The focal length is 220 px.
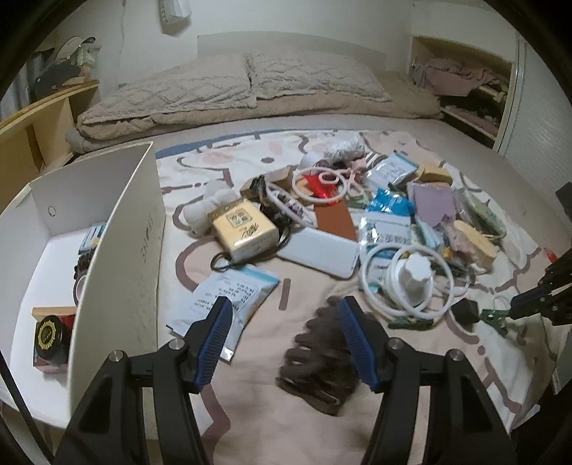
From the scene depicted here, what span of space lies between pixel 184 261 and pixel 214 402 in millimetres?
143

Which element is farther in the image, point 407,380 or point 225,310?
point 225,310

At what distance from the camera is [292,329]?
17.4 centimetres

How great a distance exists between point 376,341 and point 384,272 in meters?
0.134

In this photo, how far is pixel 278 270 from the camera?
214mm

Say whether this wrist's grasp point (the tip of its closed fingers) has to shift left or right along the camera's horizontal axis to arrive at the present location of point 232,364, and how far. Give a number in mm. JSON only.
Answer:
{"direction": "left", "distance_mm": 41}

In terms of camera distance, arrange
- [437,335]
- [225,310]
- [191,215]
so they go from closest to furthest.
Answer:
[225,310] → [437,335] → [191,215]

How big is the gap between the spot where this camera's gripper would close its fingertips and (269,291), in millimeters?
67

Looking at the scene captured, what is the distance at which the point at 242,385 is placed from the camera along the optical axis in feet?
0.452

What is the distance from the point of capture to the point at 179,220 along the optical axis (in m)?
0.254

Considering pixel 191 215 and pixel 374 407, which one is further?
pixel 191 215

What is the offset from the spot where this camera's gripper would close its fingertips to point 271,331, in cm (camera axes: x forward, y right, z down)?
(4.2, -1.2, 4.0)

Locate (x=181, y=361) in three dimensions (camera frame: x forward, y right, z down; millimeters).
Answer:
(67, -39, 45)

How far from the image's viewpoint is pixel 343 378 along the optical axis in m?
0.133

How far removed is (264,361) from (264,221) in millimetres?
131

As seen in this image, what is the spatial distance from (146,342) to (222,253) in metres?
0.121

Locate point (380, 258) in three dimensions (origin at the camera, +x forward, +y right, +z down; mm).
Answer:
(206, 96, 17)

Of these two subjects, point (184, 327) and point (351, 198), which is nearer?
point (184, 327)

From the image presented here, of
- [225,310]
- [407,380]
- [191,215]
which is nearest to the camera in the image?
[407,380]

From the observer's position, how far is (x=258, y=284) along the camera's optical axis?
0.194 meters

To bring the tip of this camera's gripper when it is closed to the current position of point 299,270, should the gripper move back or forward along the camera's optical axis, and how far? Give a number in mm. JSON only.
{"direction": "forward", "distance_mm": 85}

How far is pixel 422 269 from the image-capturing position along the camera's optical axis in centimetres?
16.7

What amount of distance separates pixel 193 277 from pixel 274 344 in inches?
4.02

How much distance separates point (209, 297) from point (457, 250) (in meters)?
0.272

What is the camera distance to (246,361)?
5.98 inches

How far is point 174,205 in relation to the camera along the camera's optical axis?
0.272 meters

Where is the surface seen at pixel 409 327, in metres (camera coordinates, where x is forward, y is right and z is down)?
(0.168, 0.114, 0.079)
